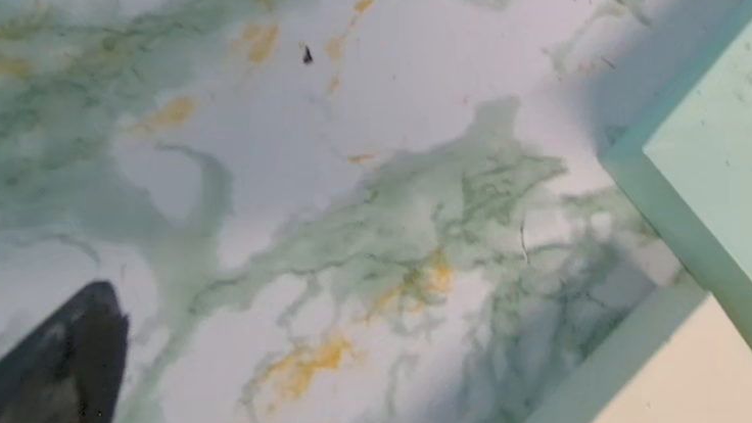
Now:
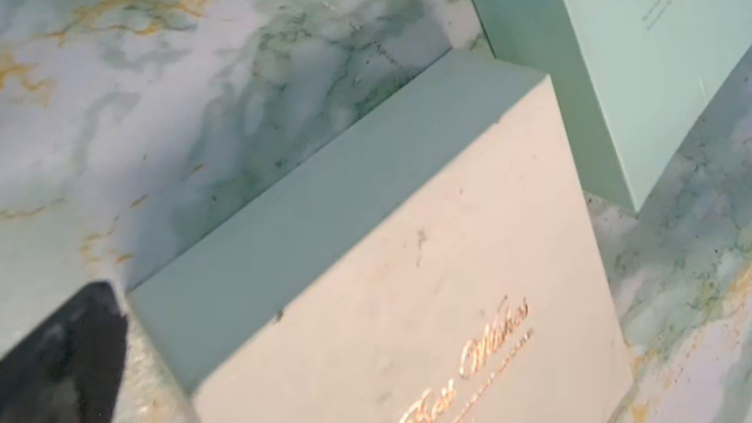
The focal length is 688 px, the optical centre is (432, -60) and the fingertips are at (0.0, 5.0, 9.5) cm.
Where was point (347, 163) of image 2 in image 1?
[567, 396]
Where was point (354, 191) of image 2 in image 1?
[569, 416]
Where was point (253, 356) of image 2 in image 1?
out of view
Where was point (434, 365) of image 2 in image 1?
out of view
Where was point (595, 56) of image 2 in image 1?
out of view
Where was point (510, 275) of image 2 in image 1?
out of view
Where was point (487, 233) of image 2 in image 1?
out of view
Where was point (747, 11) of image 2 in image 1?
out of view
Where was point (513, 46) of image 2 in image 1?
[703, 274]
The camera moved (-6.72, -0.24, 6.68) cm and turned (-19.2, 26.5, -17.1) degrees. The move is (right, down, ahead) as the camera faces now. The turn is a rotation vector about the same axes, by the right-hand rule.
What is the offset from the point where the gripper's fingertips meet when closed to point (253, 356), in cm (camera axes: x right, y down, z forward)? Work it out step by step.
In image 1: out of view, so can't triangulate
Depth ≈ 11.8 cm
Right of the camera ≈ -3.1 cm
Down from the camera ≈ 6.7 cm
From the fingertips = (right, down, depth) − fingertips = (-3.1, 6.7, 11.8) − (0.0, 5.0, 9.5) = (-3.1, 1.7, 2.3) cm
Would closing now pinch that exact spot? no
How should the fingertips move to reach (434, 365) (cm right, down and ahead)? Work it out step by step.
In image 1: out of view, so can't triangulate
Depth ≈ 14.4 cm
Right of the camera ≈ 0.0 cm
Down from the camera ≈ 8.4 cm
From the fingertips = (right, down, depth) − fingertips = (0.0, 8.4, 14.4) − (0.0, 5.0, 9.5) = (0.0, 3.4, 4.9) cm
Would closing now pinch that exact spot? no
